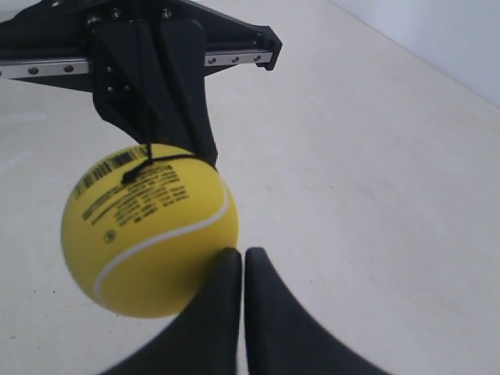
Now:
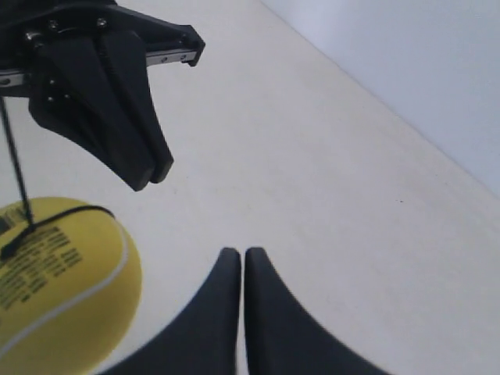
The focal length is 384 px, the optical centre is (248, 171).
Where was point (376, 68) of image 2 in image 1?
[463, 54]
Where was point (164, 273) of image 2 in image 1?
hidden
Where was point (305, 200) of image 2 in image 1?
[396, 192]
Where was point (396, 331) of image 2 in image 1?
out of view
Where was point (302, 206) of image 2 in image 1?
[394, 198]
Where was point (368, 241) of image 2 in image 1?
[471, 234]
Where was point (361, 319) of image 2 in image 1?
[471, 315]
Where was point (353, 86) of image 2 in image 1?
[437, 76]
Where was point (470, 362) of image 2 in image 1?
out of view
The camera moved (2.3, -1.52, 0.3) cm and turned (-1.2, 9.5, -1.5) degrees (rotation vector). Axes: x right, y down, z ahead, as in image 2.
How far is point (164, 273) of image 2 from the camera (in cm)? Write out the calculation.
In image 1: hidden, so can't triangulate
Depth ≈ 31.4 cm
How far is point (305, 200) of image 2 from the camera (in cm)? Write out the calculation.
In image 1: (396, 192)
Lens distortion: small
With the camera's turn undone = (396, 192) rotated by (1.2, -9.5, 1.5) degrees = (326, 186)
Parallax in x = 326 − 305 = 21 px
Pixels from centre = 326 − 248 = 78 px
Depth = (focal length × move right − pixels from centre × move ahead) / parallax = (384 × 2.3 − 78 × 0.3) / 21 = (883.2 − 23.4) / 21 = 859.8 / 21 = 40.9 cm
